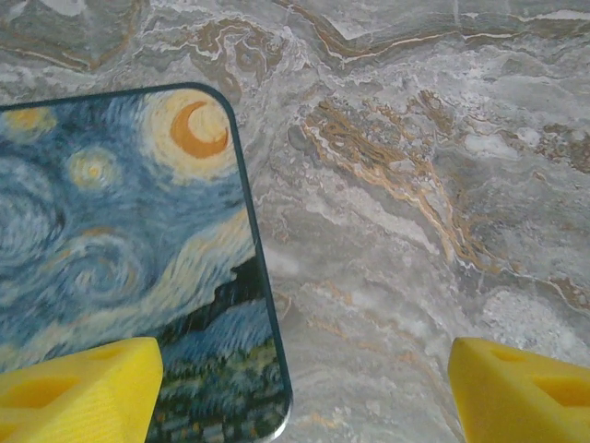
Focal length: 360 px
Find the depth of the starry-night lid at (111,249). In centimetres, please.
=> The starry-night lid at (111,249) lies at roughly 11.7 cm from the camera.
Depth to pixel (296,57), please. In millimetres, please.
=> Pixel (296,57) lies at roughly 208 mm from the camera.
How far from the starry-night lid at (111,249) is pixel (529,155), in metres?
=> In the real scene, pixel (529,155) and the starry-night lid at (111,249) are separated by 0.251 m, point to point.
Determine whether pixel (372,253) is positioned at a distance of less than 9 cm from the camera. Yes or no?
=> no
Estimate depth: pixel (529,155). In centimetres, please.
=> In camera coordinates, pixel (529,155) has a depth of 23.5 cm.
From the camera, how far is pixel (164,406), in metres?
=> The camera sees pixel (164,406) at a depth of 0.119 m.
